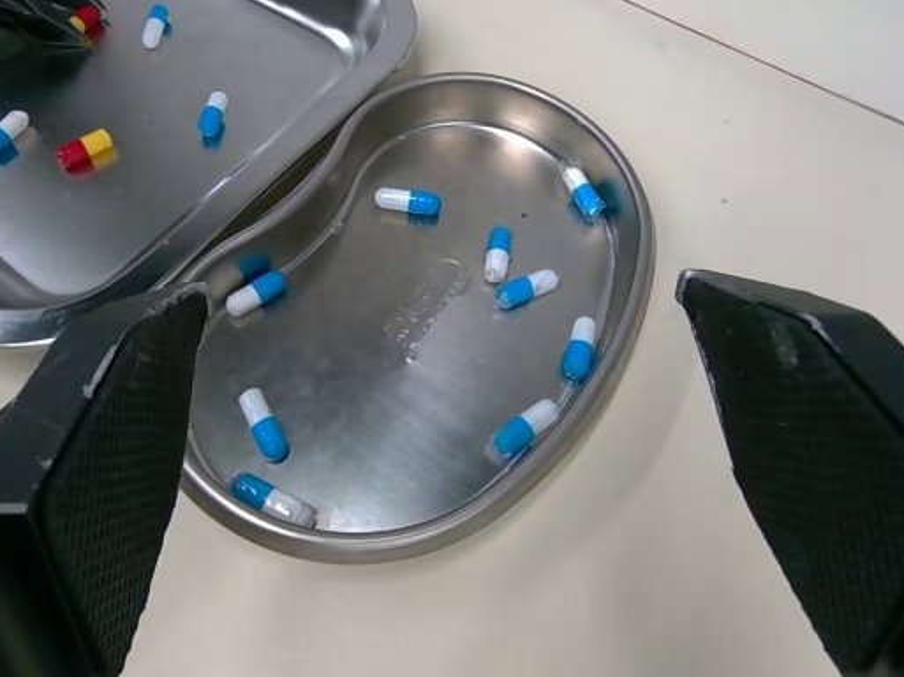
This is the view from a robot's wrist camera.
In Hebrew reading order, which of the blue-white capsule seen at x=582, y=342 or the blue-ended capsule seen at x=268, y=434 would be read first?
the blue-white capsule

On the horizontal interval spanning the centers of the blue-white capsule seen at x=582, y=342 and the blue-ended capsule seen at x=268, y=434, which end, right or left, is the blue-ended capsule seen at x=268, y=434 at?
left

